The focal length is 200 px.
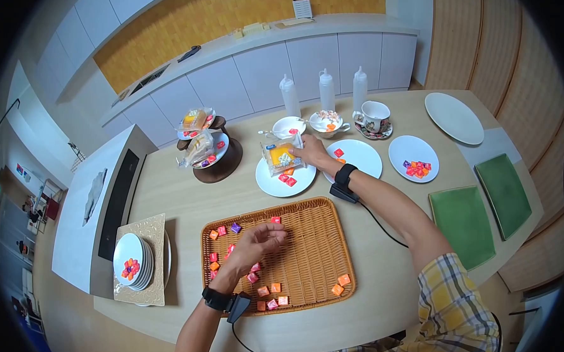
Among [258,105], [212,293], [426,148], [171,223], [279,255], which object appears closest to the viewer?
[212,293]

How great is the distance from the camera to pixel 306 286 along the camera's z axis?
385 mm

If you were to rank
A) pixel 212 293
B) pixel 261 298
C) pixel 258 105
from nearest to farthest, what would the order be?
pixel 212 293 < pixel 261 298 < pixel 258 105

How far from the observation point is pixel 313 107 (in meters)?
0.710

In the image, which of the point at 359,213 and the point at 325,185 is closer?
the point at 359,213

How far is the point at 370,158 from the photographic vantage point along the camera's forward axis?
50.7 centimetres

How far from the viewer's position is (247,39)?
1.392m

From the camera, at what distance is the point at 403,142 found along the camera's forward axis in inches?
19.99

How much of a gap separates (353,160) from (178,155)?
711 mm

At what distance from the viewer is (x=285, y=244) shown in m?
0.449

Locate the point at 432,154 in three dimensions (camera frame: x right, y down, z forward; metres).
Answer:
(0.466, -0.070, 0.467)

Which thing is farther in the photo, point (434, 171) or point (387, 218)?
point (434, 171)

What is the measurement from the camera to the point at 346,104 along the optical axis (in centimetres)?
66.6

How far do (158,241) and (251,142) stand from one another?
0.471 m

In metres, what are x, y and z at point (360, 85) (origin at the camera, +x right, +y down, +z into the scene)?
(0.254, -0.296, 0.550)

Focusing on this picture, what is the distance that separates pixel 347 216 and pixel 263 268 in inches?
9.26

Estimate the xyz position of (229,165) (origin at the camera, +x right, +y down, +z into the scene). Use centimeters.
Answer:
(-17.2, -3.4, 62.7)

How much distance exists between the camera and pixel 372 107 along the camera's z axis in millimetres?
561

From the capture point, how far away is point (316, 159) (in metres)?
0.439

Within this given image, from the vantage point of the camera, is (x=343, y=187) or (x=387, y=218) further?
(x=343, y=187)

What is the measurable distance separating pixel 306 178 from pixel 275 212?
0.123 metres

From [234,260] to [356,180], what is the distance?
0.279m

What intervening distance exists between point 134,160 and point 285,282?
0.837 metres
